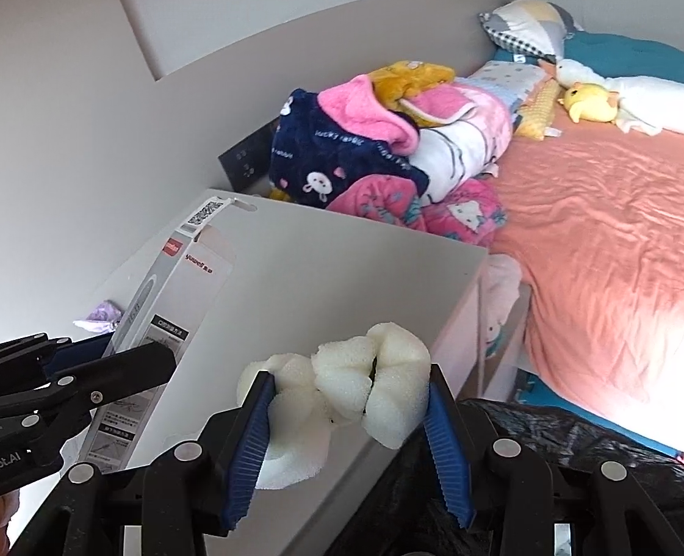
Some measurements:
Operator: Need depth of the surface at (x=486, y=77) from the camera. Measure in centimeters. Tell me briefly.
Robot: The z-distance from the camera to the surface at (x=486, y=77) is 119.0cm.
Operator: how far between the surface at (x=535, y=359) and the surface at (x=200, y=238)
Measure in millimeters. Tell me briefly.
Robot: The segment joining the surface at (x=535, y=359) and the surface at (x=200, y=238) has a length of 839mm.
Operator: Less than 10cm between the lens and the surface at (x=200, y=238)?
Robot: no
